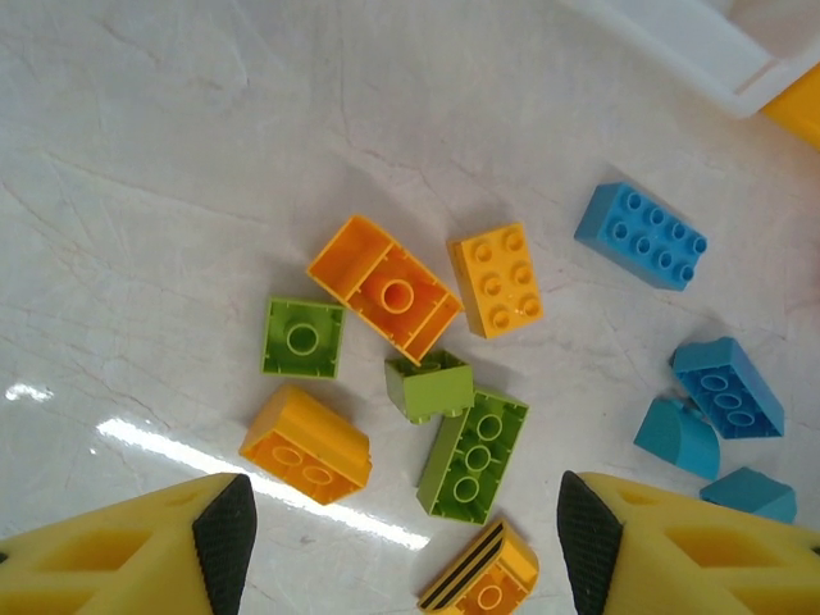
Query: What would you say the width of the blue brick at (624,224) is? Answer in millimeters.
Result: About 34 millimeters across.
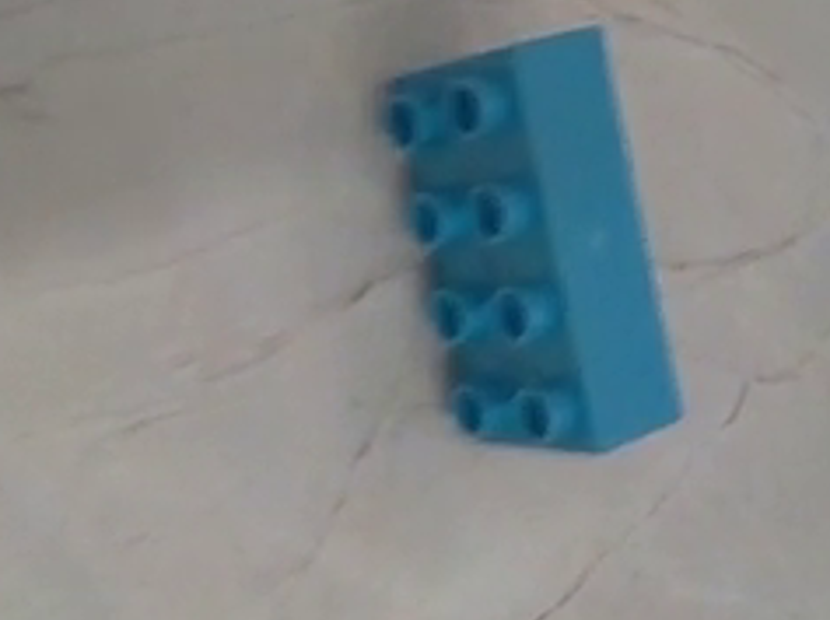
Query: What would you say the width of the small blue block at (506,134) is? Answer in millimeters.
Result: About 37 millimeters across.
